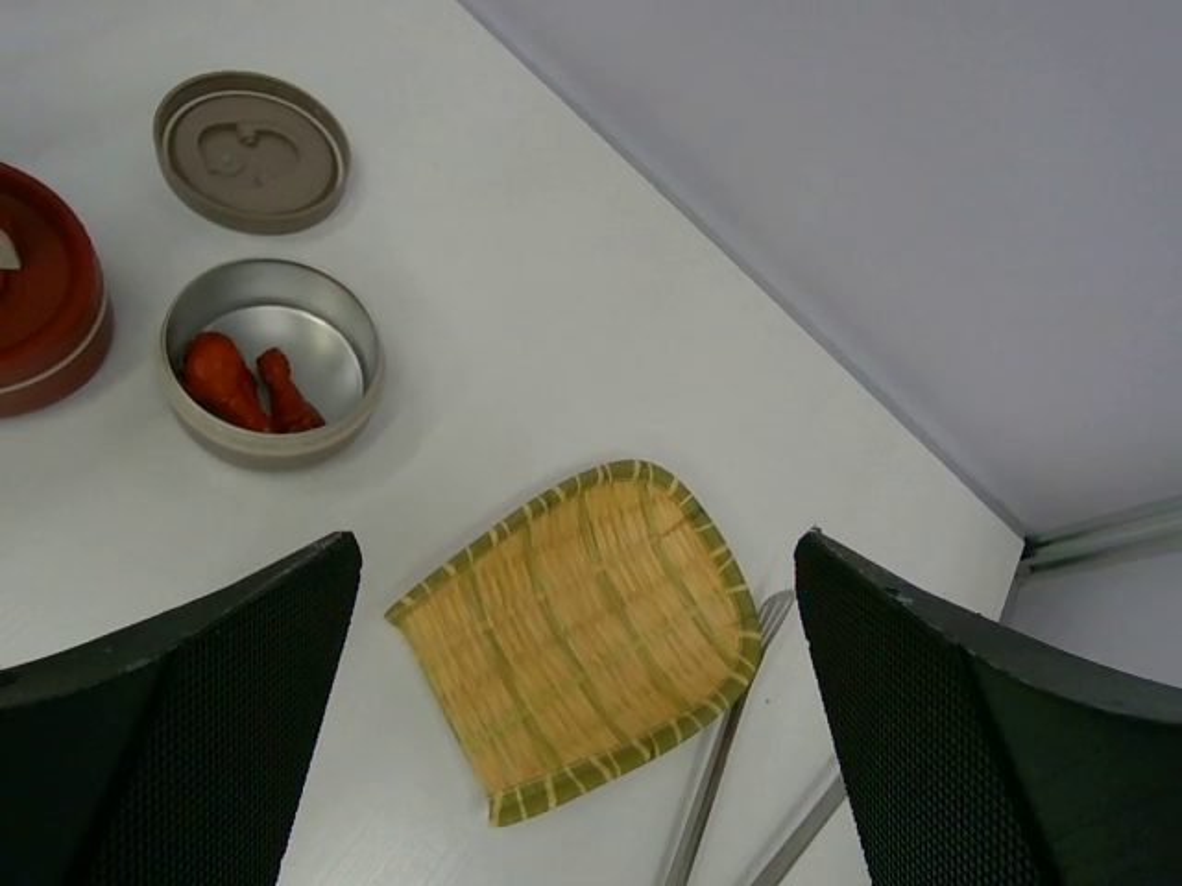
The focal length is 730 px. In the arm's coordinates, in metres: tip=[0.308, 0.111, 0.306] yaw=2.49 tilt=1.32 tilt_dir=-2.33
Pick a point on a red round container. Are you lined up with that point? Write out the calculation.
Red round container: at (56, 309)
Spot straight below the gripper: (365, 690)
Gap right in the image ≈ -0.172 m
Gap up in the image ≈ 0.154 m
Image right, in the arm's axes = (cos(yaw), sin(yaw)) = (cos(2.49), sin(2.49)) = (-0.795, 0.606)
Image up, in the arm's axes = (-sin(yaw), cos(yaw)) = (-0.606, -0.795)
Move = gap right · image right + gap up · image up = -0.172 · (-0.795, 0.606) + 0.154 · (-0.606, -0.795) = (0.043, -0.227) m
Goal = tip + move = (0.308, 0.111) + (0.043, -0.227) = (0.351, -0.116) m
Distance to move = √(0.043² + (-0.227)²) = 0.231 m
Lined up (within 0.02 m)? 0.231 ≥ 0.02, so no
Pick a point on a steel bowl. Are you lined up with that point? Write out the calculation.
Steel bowl: at (268, 303)
Spot straight below the gripper: (365, 690)
Gap right in the image ≈ -0.087 m
Gap up in the image ≈ 0.212 m
Image right, in the arm's axes = (cos(yaw), sin(yaw)) = (cos(2.49), sin(2.49)) = (-0.795, 0.606)
Image up, in the arm's axes = (-sin(yaw), cos(yaw)) = (-0.606, -0.795)
Move = gap right · image right + gap up · image up = -0.087 · (-0.795, 0.606) + 0.212 · (-0.606, -0.795) = (-0.059, -0.221) m
Goal = tip + move = (0.308, 0.111) + (-0.059, -0.221) = (0.249, -0.110) m
Distance to move = √((-0.059)² + (-0.221)²) = 0.229 m
Lined up (within 0.02 m)? 0.229 ≥ 0.02, so no
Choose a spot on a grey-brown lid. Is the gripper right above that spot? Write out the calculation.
Grey-brown lid: at (252, 152)
Spot straight below the gripper: (365, 690)
Gap right in the image ≈ -0.118 m
Gap up in the image ≈ 0.329 m
Image right, in the arm's axes = (cos(yaw), sin(yaw)) = (cos(2.49), sin(2.49)) = (-0.795, 0.606)
Image up, in the arm's axes = (-sin(yaw), cos(yaw)) = (-0.606, -0.795)
Move = gap right · image right + gap up · image up = -0.118 · (-0.795, 0.606) + 0.329 · (-0.606, -0.795) = (-0.106, -0.333) m
Goal = tip + move = (0.308, 0.111) + (-0.106, -0.333) = (0.202, -0.222) m
Distance to move = √((-0.106)² + (-0.333)²) = 0.349 m
Lined up (within 0.02 m)? 0.349 ≥ 0.02, so no
